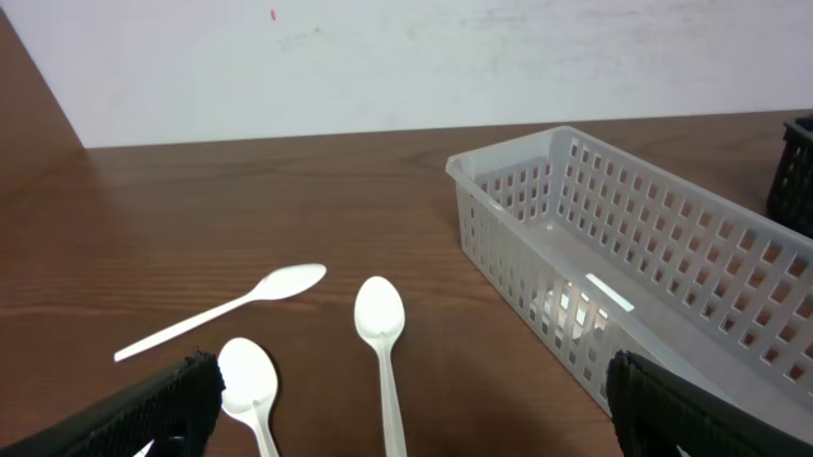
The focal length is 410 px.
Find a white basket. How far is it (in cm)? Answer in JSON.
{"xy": [597, 236], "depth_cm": 36.2}
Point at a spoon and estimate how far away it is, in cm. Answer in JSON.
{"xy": [288, 279], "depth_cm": 35.9}
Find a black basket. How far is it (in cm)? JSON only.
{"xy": [792, 188], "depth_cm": 34.9}
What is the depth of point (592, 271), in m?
0.347
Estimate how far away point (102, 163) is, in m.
0.596
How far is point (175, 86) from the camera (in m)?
0.579
